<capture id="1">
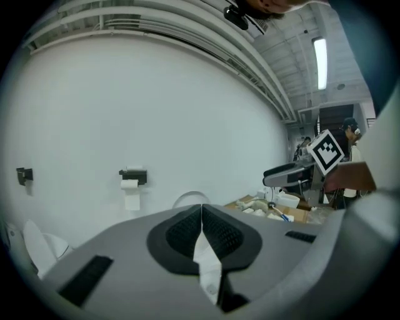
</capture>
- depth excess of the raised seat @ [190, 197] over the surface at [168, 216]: 53.4 cm
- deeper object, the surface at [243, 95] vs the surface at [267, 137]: the surface at [267, 137]
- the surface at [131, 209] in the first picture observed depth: 50.4 cm
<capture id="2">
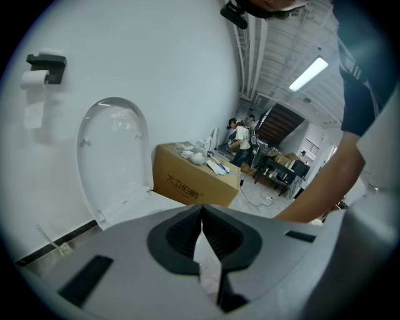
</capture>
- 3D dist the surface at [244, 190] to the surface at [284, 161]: 163.4 cm
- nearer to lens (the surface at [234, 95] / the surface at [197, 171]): the surface at [197, 171]
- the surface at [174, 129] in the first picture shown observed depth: 72.5 cm
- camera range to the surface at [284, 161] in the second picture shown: 228.0 cm
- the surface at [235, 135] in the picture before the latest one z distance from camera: 110.4 cm
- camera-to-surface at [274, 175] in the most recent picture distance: 254.3 cm
